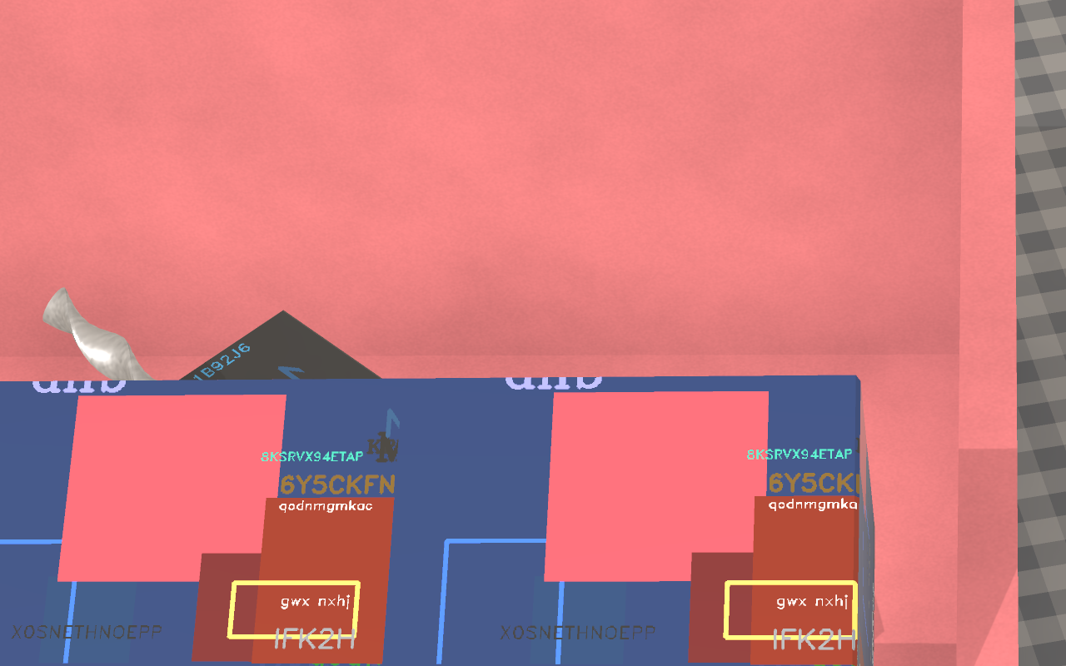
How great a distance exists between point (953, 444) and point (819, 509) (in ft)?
0.713

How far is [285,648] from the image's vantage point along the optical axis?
2.079 feet

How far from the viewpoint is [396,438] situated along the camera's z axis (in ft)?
2.129

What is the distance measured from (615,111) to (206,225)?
0.333 ft

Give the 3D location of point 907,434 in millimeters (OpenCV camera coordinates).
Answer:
(84, 23, 850)

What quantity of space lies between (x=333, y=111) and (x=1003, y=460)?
0.216 metres

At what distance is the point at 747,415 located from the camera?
25.31 inches

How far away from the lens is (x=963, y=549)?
0.661 m

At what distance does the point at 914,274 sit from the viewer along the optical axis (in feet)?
2.795

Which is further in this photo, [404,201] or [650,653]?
[404,201]

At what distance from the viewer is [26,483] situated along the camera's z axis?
654 mm

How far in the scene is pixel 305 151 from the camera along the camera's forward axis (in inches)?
33.20

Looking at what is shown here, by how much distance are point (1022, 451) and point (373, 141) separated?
0.161m

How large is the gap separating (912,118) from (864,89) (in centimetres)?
1.3

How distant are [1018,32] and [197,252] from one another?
0.743 ft

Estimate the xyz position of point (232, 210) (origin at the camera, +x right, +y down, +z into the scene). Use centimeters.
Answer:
(-6.8, -2.8, 85.7)

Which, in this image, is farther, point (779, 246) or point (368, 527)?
point (779, 246)

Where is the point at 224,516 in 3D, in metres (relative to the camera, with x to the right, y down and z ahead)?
(-0.053, 0.031, 0.646)

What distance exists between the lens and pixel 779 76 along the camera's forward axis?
0.816m

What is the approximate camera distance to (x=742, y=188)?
839 mm
